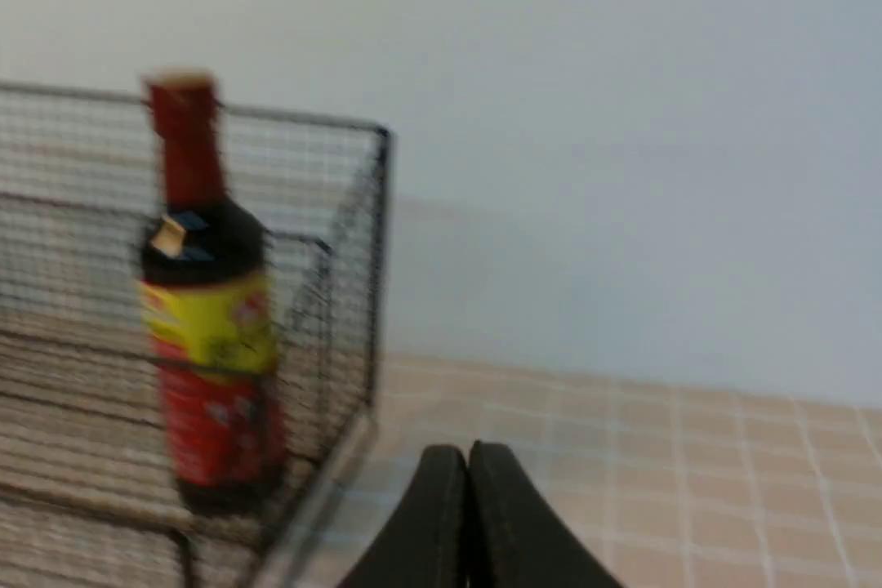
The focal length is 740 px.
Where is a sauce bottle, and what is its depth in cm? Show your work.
Position in the image: (204, 278)
Edge pixels: (142, 299), (267, 286)
Apparent span = √((267 - 142)² + (299 - 286)²) = 126 px
True span ≈ 6.1 cm
Depth = focal length · true span / apparent span = 740 · 6.1 / 126 = 35.8 cm
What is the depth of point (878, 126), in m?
0.515
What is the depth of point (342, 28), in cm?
55.0
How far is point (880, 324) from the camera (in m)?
0.591
